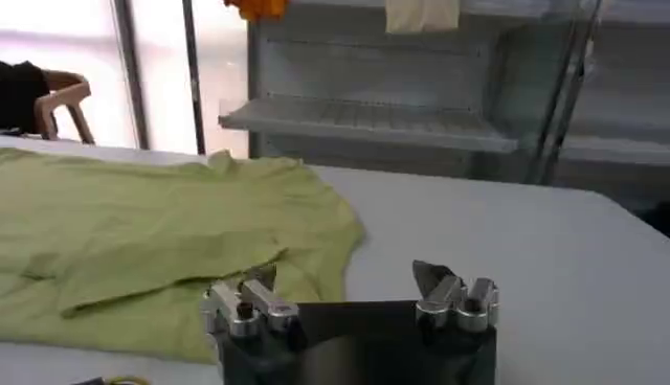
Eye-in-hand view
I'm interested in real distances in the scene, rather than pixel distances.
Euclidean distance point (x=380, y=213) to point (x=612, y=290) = 22 centimeters
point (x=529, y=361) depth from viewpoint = 22 centimeters
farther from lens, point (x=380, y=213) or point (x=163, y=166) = point (x=163, y=166)
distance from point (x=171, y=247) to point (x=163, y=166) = 21 centimeters
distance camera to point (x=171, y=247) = 31 centimeters
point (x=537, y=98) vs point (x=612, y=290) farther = point (x=537, y=98)
